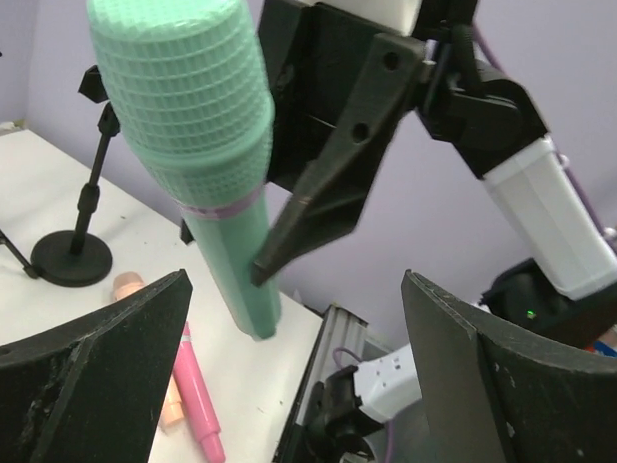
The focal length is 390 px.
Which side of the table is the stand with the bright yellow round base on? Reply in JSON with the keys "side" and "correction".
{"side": "left", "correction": "The stand's round base is black, not bright yellow."}

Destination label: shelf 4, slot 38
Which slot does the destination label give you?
The label gives slot 38.

Need to know the nearer one: point column 3, row 357 or point column 0, row 186.
Point column 3, row 357 is closest.

Of point column 193, row 397 and the green microphone at column 190, row 120, which sits deeper in the scene?
That would be point column 193, row 397.

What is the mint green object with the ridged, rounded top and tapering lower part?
It looks like a toy microphone.

which of point column 175, row 179 and point column 469, row 97 does the camera see from farther away
Point column 469, row 97 is the farther one.

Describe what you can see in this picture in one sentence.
A black and white robot arm holds a mint green toy microphone above a white table, where a pink stick-shaped item, a peach one and a black stand can be seen, with two dark gripper fingers in the foreground.

